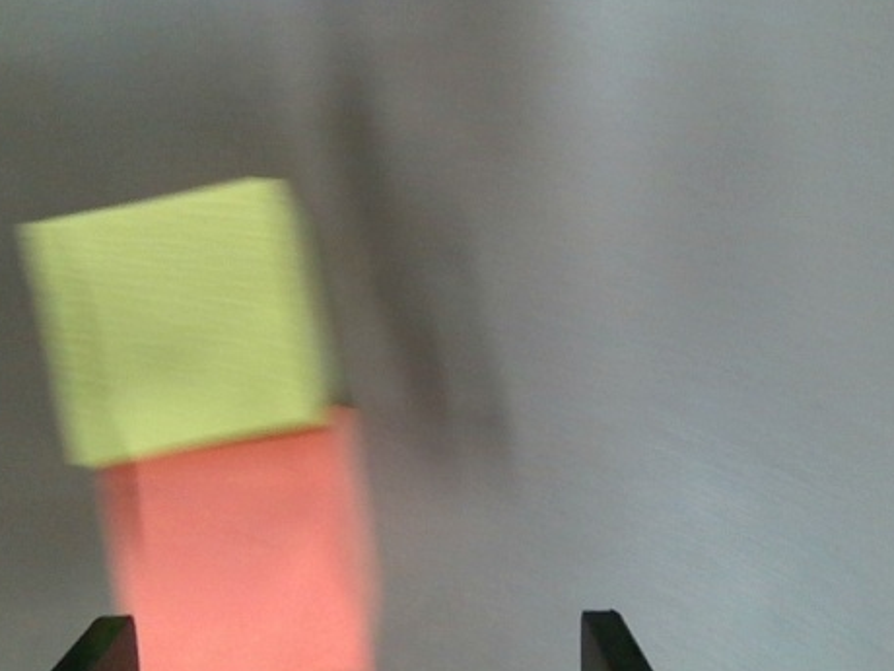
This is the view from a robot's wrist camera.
[request] If a printer prints this photo starting from its bottom edge, which of the orange block seen at (240, 543) or the green block seen at (175, 300) gets printed first?
A) the orange block B) the green block
[reply] A
[request] Which side of the green block seen at (175, 300) would you tap to send it toward the middle of the picture, left or right?
A) right B) left
[reply] B
[request] In a y-up frame laid over the photo, is the y component of the offset vector from the orange block seen at (240, 543) toward the green block seen at (175, 300) negative or positive?
A) positive B) negative
[reply] A
[request] Suppose you trimmed away the right half of the picture. Would most of the green block seen at (175, 300) remain?
A) no B) yes
[reply] B
